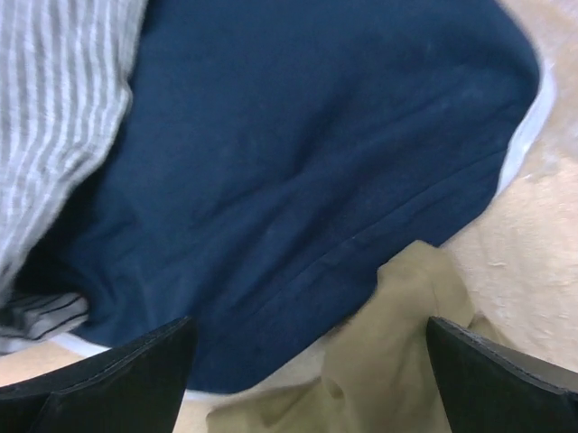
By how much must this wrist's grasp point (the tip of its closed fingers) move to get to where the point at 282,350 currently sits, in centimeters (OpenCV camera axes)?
(-1.1, 1.7, 1.3)

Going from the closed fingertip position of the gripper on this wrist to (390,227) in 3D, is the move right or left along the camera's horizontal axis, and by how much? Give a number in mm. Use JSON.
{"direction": "right", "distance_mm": 32}

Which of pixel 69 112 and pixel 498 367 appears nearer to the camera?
pixel 498 367

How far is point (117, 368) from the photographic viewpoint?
88mm

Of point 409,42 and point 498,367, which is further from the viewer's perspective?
point 409,42

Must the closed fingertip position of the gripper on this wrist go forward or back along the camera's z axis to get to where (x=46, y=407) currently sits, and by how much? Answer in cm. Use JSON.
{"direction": "back", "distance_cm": 8.0}

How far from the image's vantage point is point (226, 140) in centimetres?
15.2

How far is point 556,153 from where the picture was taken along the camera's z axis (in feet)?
0.47

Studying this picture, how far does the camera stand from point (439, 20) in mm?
135

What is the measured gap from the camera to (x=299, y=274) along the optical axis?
157 mm

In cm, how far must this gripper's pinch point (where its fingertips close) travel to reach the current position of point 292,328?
1.6

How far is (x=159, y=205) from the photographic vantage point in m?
0.16

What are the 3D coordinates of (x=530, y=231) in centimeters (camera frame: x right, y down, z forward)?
(9.5, 0.6, 14.7)

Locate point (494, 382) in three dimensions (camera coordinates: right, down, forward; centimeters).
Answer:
(4.8, 3.9, 8.7)

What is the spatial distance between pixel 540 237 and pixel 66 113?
190mm

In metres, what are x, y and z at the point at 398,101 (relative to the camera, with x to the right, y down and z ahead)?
(0.041, -0.043, 0.144)

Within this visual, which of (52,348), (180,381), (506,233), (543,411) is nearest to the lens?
(543,411)

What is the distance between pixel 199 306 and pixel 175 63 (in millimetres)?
96

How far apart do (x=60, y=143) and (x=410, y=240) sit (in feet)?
0.46

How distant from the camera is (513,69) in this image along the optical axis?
0.443 feet

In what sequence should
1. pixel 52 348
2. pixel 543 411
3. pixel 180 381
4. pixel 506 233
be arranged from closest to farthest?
pixel 543 411 → pixel 180 381 → pixel 506 233 → pixel 52 348

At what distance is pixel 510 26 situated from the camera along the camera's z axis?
0.13 meters

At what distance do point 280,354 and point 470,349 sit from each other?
0.08m

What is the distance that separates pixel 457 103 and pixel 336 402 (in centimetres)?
12.5

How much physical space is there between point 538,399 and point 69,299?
0.17m

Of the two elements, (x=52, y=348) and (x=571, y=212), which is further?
(x=52, y=348)

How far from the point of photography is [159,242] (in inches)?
6.41
